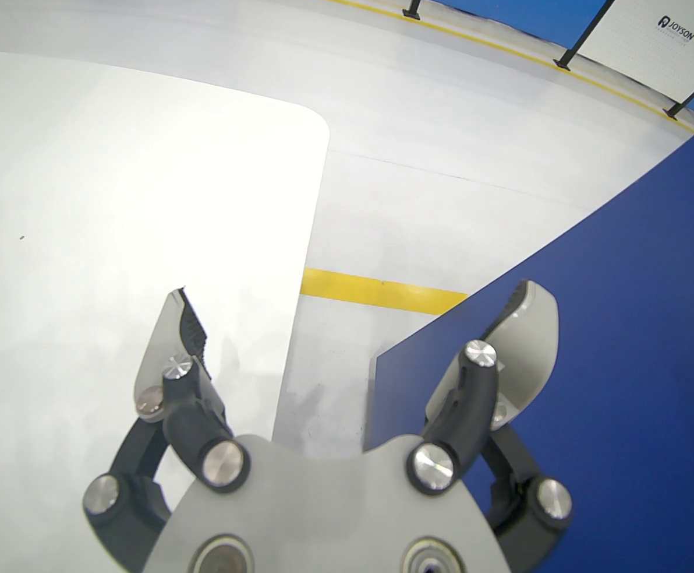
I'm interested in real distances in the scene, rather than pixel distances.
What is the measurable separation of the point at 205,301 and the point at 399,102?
156.4 centimetres

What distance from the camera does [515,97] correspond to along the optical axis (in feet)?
5.424

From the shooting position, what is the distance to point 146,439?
0.250ft

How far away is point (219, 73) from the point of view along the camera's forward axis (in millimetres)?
1233

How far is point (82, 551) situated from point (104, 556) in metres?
0.014

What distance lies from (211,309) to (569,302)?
291mm

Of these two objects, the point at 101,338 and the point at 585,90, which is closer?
the point at 101,338

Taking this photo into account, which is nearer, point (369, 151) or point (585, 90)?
point (369, 151)

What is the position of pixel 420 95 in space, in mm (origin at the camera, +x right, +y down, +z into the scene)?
(397, -1045, 1448)

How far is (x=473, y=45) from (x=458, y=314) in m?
2.408

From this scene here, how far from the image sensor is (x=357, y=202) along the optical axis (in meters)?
1.063

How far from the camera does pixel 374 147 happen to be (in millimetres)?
1205

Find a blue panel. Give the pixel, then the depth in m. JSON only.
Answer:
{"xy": [588, 268], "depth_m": 0.216}

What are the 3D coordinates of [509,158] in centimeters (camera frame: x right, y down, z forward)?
(83.1, -65.2, 137.1)

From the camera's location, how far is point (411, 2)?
185.7 centimetres

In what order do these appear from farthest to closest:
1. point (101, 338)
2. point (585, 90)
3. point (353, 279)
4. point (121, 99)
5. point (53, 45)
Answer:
point (585, 90), point (53, 45), point (353, 279), point (121, 99), point (101, 338)

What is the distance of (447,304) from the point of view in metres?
0.974

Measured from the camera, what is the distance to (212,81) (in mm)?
1204
